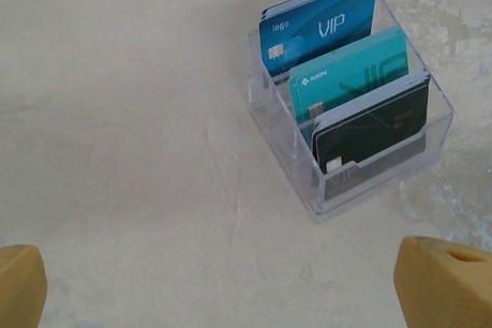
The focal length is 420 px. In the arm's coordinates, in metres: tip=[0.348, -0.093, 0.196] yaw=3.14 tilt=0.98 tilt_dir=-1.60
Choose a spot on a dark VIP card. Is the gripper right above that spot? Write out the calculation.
Dark VIP card: pixel (364, 125)
Where the gripper would land: (204, 313)
Gap right in the image ≈ 0.097 m
Gap up in the image ≈ 0.101 m
Image right, in the arm's axes = (cos(yaw), sin(yaw)) = (cos(3.14), sin(3.14)) = (-1.000, 0.002)
Image up, in the arm's axes = (-sin(yaw), cos(yaw)) = (-0.002, -1.000)
Move = gap right × image right + gap up × image up = 0.097 × (-1.000, 0.002) + 0.101 × (-0.002, -1.000) = (-0.097, -0.101) m
New position = tip + move = (0.348, -0.093) + (-0.097, -0.101) = (0.251, -0.194) m
Length of the move = √((-0.097)² + (-0.101)²) = 0.140 m
Lined up (within 0.02 m)? 0.140 ≥ 0.02, so no
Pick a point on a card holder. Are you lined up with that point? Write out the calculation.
Card holder: pixel (327, 194)
Where the gripper would land: (204, 313)
Gap right in the image ≈ 0.074 m
Gap up in the image ≈ 0.064 m
Image right, in the arm's axes = (cos(yaw), sin(yaw)) = (cos(3.14), sin(3.14)) = (-1.000, 0.002)
Image up, in the arm's axes = (-sin(yaw), cos(yaw)) = (-0.002, -1.000)
Move = gap right × image right + gap up × image up = 0.074 × (-1.000, 0.002) + 0.064 × (-0.002, -1.000) = (-0.074, -0.064) m
New position = tip + move = (0.348, -0.093) + (-0.074, -0.064) = (0.274, -0.157) m
Length of the move = √((-0.074)² + (-0.064)²) = 0.098 m
Lined up (within 0.02 m)? 0.098 ≥ 0.02, so no
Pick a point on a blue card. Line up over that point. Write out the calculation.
Blue card: pixel (313, 24)
Where the gripper would land: (204, 313)
Gap right in the image ≈ 0.068 m
Gap up in the image ≈ 0.164 m
Image right, in the arm's axes = (cos(yaw), sin(yaw)) = (cos(3.14), sin(3.14)) = (-1.000, 0.002)
Image up, in the arm's axes = (-sin(yaw), cos(yaw)) = (-0.002, -1.000)
Move = gap right × image right + gap up × image up = 0.068 × (-1.000, 0.002) + 0.164 × (-0.002, -1.000) = (-0.068, -0.164) m
New position = tip + move = (0.348, -0.093) + (-0.068, -0.164) = (0.280, -0.257) m
Length of the move = √((-0.068)² + (-0.164)²) = 0.178 m
Lined up to begin with (within 0.02 m)? 0.178 ≥ 0.02, so no
